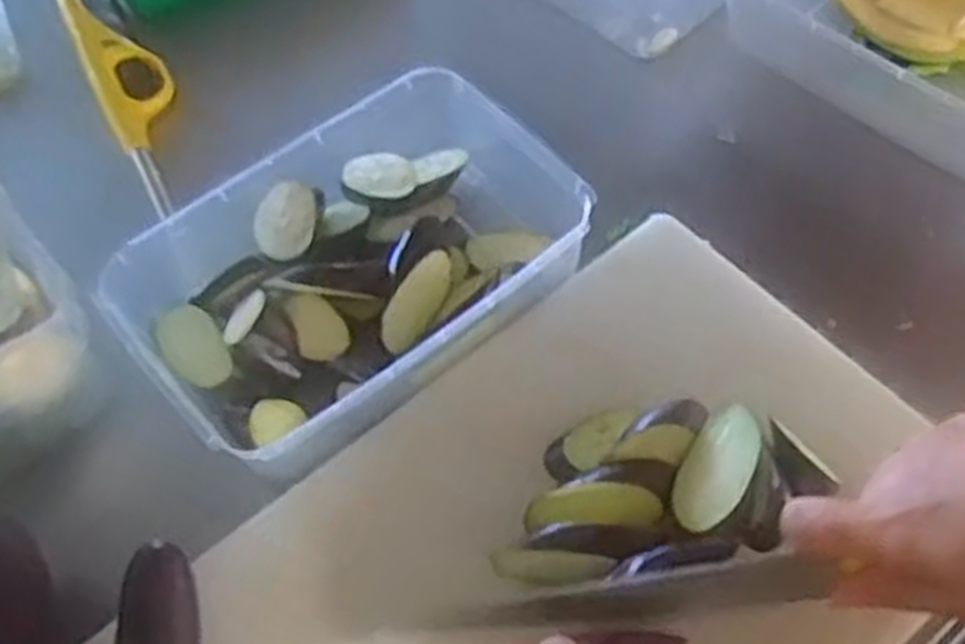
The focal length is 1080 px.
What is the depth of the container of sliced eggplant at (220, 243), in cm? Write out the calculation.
Edge pixels: (162, 395), (529, 129)
True span ~ 23.8 cm
Span in pixels = sqrt((529 - 162)**2 + (395 - 129)**2) = 453 px
Distance from the camera = focal length * true span / span in pixels = 1080 * 23.8 / 453 = 56.7 cm
